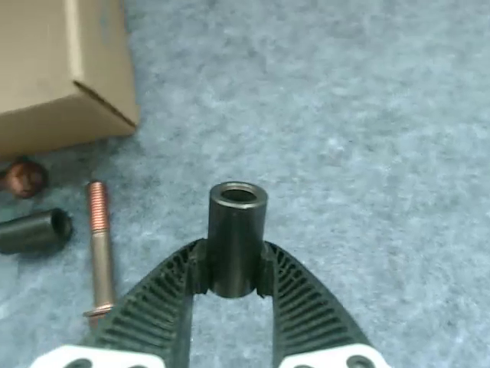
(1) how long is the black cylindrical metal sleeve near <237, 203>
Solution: 3.8 cm
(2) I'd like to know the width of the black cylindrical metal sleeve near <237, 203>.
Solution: 1.8 cm
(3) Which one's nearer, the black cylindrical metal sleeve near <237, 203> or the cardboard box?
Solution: The black cylindrical metal sleeve
